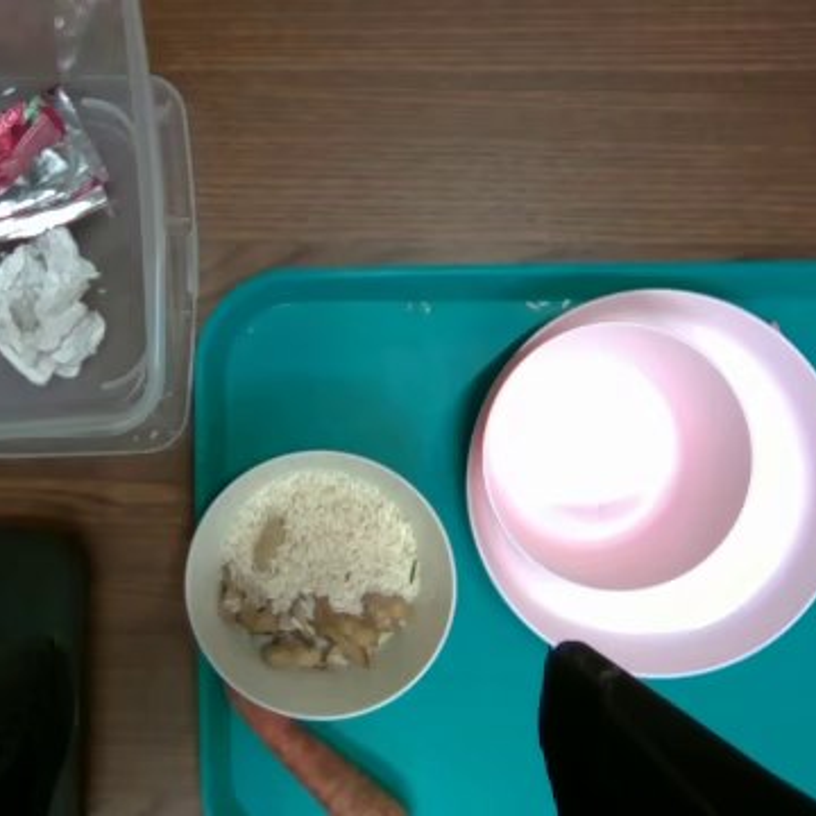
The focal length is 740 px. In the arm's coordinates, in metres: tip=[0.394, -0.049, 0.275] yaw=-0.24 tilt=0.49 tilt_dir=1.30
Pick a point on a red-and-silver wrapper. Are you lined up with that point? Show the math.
Red-and-silver wrapper: at (14, 182)
Going straight down, the gripper lands at: (299, 495)
Gap right in the picture ≈ -0.132 m
Gap up in the picture ≈ 0.144 m
Picture right, in the arm's axes = (cos(yaw), sin(yaw)) = (cos(-0.24), sin(-0.24)) = (0.971, -0.238)
Picture up, in the arm's axes = (-sin(yaw), cos(yaw)) = (0.238, 0.971)
Move = gap right × picture right + gap up × picture up = -0.132 × (0.971, -0.238) + 0.144 × (0.238, 0.971) = (-0.094, 0.171) m
Goal = tip + move = (0.394, -0.049) + (-0.094, 0.171) = (0.300, 0.122) m
Length of the move = √((-0.094)² + 0.171²) = 0.195 m
Lined up (within 0.02 m)? 0.195 ≥ 0.02, so no
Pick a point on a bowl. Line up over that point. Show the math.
Bowl: at (341, 692)
Going straight down, the gripper lands at: (299, 495)
Gap right in the picture ≈ 0.020 m
Gap up in the picture ≈ -0.089 m
Picture right, in the arm's axes = (cos(yaw), sin(yaw)) = (cos(-0.24), sin(-0.24)) = (0.971, -0.238)
Picture up, in the arm's axes = (-sin(yaw), cos(yaw)) = (0.238, 0.971)
Move = gap right × picture right + gap up × picture up = 0.020 × (0.971, -0.238) + (-0.089) × (0.238, 0.971) = (-0.002, -0.091) m
Goal = tip + move = (0.394, -0.049) + (-0.002, -0.091) = (0.392, -0.140) m
Length of the move = √((-0.002)² + (-0.091)²) = 0.091 m
Lined up to begin with (within 0.02 m)? 0.091 ≥ 0.02, so no
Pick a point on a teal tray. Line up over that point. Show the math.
Teal tray: at (357, 354)
Going straight down, the gripper lands at: (299, 495)
Gap right in the picture ≈ 0.028 m
Gap up in the picture ≈ 0.071 m
Picture right, in the arm's axes = (cos(yaw), sin(yaw)) = (cos(-0.24), sin(-0.24)) = (0.971, -0.238)
Picture up, in the arm's axes = (-sin(yaw), cos(yaw)) = (0.238, 0.971)
Move = gap right × picture right + gap up × picture up = 0.028 × (0.971, -0.238) + 0.071 × (0.238, 0.971) = (0.044, 0.062) m
Goal = tip + move = (0.394, -0.049) + (0.044, 0.062) = (0.438, 0.013) m
Length of the move = √(0.044² + 0.062²) = 0.076 m
Lined up to begin with (within 0.02 m)? 0.076 ≥ 0.02, so no
